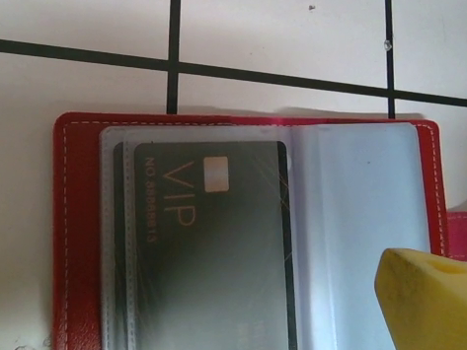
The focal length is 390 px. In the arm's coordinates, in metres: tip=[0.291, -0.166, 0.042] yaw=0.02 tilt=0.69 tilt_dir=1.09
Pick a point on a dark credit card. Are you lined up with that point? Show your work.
Dark credit card: at (216, 289)
Spot straight below the gripper: (156, 250)
Error right in the picture ≈ 0.019 m
Error up in the picture ≈ -0.012 m
Picture right, in the arm's axes = (cos(yaw), sin(yaw)) = (cos(0.02), sin(0.02)) = (1.000, 0.020)
Picture up, in the arm's axes = (-sin(yaw), cos(yaw)) = (-0.020, 1.000)
Move = error right × picture right + error up × picture up = 0.019 × (1.000, 0.020) + (-0.012) × (-0.020, 1.000) = (0.019, -0.012) m
Goal = tip + move = (0.291, -0.166) + (0.019, -0.012) = (0.310, -0.178) m
Length of the move = √(0.019² + (-0.012)²) = 0.022 m
Lined up (within 0.02 m)? 0.022 ≥ 0.02, so no
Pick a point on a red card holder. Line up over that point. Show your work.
Red card holder: at (78, 129)
Spot straight below the gripper: (156, 250)
Error right in the picture ≈ -0.023 m
Error up in the picture ≈ 0.035 m
Picture right, in the arm's axes = (cos(yaw), sin(yaw)) = (cos(0.02), sin(0.02)) = (1.000, 0.020)
Picture up, in the arm's axes = (-sin(yaw), cos(yaw)) = (-0.020, 1.000)
Move = error right × picture right + error up × picture up = -0.023 × (1.000, 0.020) + 0.035 × (-0.020, 1.000) = (-0.024, 0.035) m
Goal = tip + move = (0.291, -0.166) + (-0.024, 0.035) = (0.267, -0.131) m
Length of the move = √((-0.024)² + 0.035²) = 0.042 m
Lined up already (within 0.02 m)? 0.042 ≥ 0.02, so no
